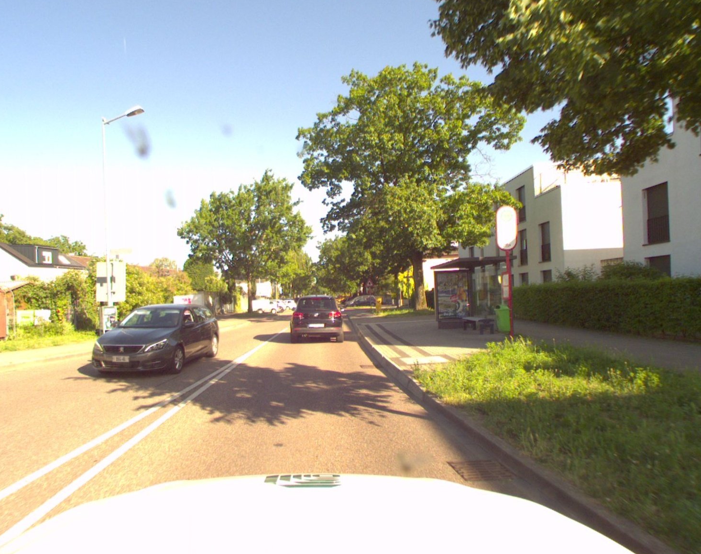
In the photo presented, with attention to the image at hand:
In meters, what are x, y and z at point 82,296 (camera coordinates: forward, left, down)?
(20.77, 12.89, 0.89)

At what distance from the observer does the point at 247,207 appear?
40.0 metres

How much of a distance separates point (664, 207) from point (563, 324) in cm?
775

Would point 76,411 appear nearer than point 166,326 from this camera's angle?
Yes

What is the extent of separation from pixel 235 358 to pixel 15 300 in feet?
39.8

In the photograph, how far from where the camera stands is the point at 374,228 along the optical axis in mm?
31298

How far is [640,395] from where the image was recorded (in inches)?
245

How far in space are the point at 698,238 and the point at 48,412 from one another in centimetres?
2113

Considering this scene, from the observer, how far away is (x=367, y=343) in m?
14.5

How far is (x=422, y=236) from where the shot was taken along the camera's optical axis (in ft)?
88.7

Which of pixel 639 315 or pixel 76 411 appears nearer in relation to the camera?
pixel 76 411

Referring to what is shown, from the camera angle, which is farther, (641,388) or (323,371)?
(323,371)

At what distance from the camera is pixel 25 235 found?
221ft

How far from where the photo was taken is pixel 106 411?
5.99m

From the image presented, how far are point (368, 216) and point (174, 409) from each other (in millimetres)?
25254

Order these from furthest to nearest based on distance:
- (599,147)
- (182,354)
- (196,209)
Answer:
(196,209) > (182,354) > (599,147)

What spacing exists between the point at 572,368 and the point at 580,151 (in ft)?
14.4

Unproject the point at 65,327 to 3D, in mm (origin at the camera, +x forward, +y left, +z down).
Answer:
(18177, 12066, 2091)

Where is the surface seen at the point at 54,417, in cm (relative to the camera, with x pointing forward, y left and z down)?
(572, 399, 186)

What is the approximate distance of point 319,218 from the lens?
33969 mm

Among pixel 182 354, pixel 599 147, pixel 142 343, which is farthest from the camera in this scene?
pixel 182 354

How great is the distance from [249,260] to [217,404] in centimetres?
3730

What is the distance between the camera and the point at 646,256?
21.0 meters
